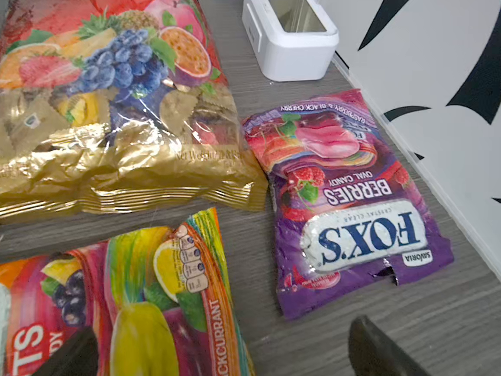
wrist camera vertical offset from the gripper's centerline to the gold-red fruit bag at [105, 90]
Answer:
0.044 meters up.
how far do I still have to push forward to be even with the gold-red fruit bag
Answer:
~0.119 meters.
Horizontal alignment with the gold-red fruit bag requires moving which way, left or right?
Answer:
Left.
